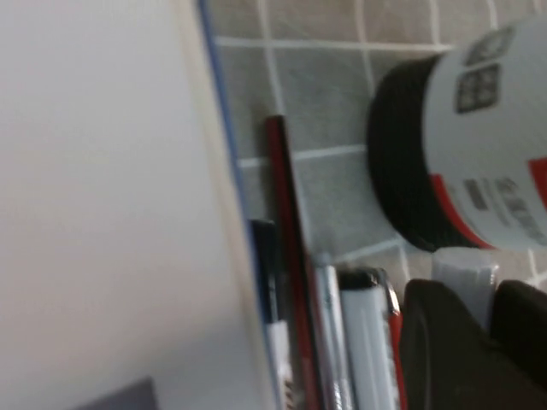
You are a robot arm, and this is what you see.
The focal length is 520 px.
<question>How far from the camera would you say the spot at (438,210) is? [meters]</question>
<answer>Roughly 0.182 m from the viewpoint.</answer>
<question>What's the camera's distance to the white pen at (464,267)? [meters]</question>
<answer>Roughly 0.111 m.</answer>
<question>I need to know if the spot at (47,276) is closer than 0.047 m to the camera. Reply YES or NO.</question>
<answer>NO</answer>
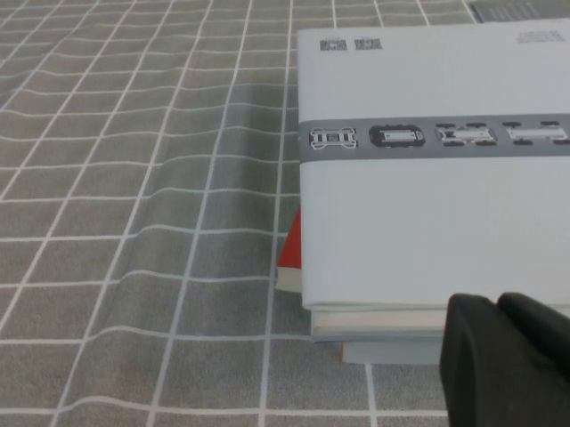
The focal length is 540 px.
<question>How far from the camera would you say the spot at (81,276) is? [meters]</question>
<answer>Roughly 0.322 m from the viewpoint.</answer>
<question>What's the camera's distance to the white book at (428,205)? [meters]</question>
<answer>Roughly 0.263 m.</answer>
<question>I need to know if the spot at (230,116) is closer than 1.1 m to the camera. Reply YES or NO.</question>
<answer>YES</answer>
